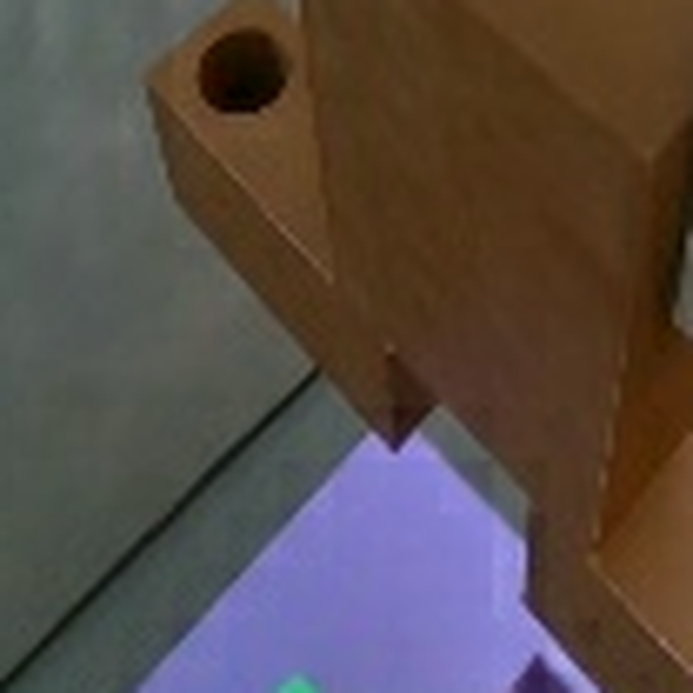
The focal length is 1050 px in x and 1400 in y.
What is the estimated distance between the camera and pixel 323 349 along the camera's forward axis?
0.230 meters

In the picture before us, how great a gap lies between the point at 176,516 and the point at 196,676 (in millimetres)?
107

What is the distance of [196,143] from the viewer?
230 millimetres

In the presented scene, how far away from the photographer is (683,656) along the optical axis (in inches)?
6.53

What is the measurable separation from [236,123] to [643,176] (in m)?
0.129

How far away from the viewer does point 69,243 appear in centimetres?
45.9

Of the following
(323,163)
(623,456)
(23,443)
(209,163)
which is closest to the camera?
(623,456)

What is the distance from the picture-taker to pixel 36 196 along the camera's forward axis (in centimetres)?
45.2

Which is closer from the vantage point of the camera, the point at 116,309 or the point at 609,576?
the point at 609,576

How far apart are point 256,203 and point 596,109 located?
112 mm

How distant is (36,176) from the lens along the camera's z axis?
1.482 feet

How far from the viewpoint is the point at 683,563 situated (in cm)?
17.4

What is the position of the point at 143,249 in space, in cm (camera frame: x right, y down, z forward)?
(-8.8, -3.2, 47.3)

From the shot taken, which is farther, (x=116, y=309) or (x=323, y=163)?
(x=116, y=309)

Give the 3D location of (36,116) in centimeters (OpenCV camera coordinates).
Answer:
(-12.8, -7.2, 45.2)

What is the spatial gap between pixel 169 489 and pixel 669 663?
337mm

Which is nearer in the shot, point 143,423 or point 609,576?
point 609,576

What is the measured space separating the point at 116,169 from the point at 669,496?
0.336 m

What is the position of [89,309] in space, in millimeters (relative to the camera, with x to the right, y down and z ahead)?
(-108, -12, 462)

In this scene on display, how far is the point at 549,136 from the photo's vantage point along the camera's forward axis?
0.414ft

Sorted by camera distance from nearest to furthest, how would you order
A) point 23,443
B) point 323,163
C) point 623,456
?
1. point 623,456
2. point 323,163
3. point 23,443

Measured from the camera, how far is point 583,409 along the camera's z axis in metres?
0.151

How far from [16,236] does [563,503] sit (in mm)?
329
